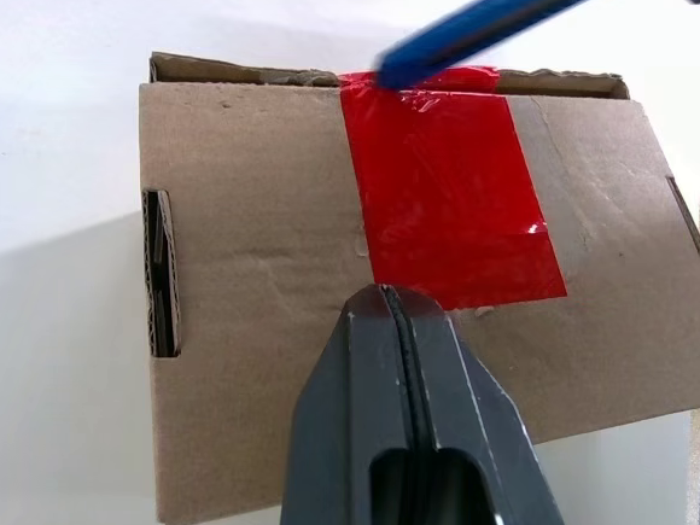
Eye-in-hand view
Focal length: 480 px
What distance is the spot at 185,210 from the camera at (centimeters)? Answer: Approximately 10.2 centimeters.
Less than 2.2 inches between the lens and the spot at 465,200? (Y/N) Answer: N
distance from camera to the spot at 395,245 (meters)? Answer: The spot at 395,245 sits about 0.111 meters away.
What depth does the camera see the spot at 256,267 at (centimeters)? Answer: Roughly 10.0 centimeters.
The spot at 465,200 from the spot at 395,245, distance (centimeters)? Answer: 2.4 centimeters or so.
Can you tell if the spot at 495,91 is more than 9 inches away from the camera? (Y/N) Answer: N
